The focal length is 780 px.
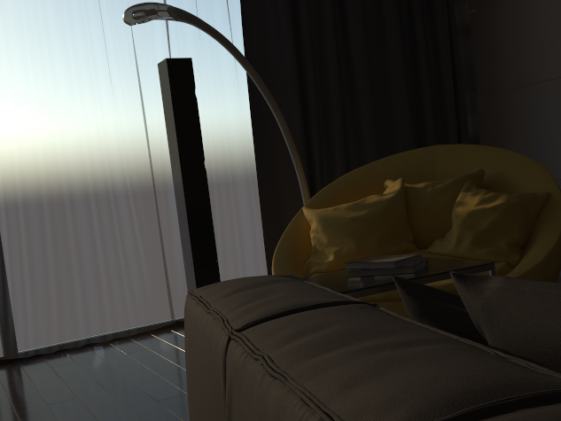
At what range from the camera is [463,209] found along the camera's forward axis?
3.72 meters

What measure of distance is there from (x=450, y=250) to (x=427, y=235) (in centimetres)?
32

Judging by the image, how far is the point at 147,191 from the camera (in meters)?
5.35

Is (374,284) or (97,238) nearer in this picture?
(374,284)

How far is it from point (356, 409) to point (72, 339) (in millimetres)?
4563

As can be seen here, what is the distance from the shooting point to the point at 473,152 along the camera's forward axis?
4209 mm

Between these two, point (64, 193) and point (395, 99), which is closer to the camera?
point (64, 193)

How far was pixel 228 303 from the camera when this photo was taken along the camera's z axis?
161 cm

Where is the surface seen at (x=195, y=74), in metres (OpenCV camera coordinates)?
(-0.56, -0.93, 5.51)

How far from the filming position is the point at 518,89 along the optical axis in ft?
18.4

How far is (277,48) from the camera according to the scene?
543 cm

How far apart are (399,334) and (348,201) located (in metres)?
3.33

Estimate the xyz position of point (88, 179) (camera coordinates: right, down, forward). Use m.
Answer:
(-1.18, -0.19, 5.16)

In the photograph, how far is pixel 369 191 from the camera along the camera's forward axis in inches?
172

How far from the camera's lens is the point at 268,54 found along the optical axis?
5.43 metres

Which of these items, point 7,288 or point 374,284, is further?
point 7,288

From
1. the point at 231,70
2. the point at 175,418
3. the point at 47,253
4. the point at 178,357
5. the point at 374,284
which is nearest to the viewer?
the point at 374,284

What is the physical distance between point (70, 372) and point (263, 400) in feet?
11.9

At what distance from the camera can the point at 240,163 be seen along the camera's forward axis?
18.5ft

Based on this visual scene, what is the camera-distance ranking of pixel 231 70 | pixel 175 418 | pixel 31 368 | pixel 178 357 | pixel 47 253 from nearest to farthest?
pixel 175 418
pixel 178 357
pixel 31 368
pixel 47 253
pixel 231 70

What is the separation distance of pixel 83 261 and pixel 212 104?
4.49 feet

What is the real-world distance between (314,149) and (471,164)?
1.58m

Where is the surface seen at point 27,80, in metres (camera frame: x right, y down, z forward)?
(-1.48, -0.78, 4.99)
